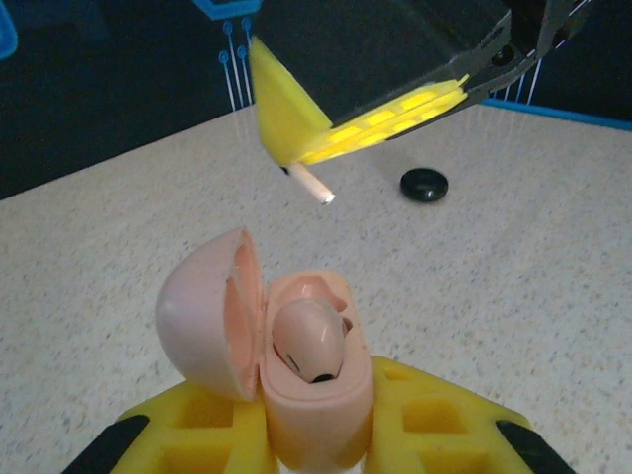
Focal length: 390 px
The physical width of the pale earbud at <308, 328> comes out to 1.3 centimeters.
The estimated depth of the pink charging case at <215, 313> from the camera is 5.9 centimeters.
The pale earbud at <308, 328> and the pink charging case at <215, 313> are 1.6 centimeters apart.
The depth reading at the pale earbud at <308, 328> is 6.5 centimeters.
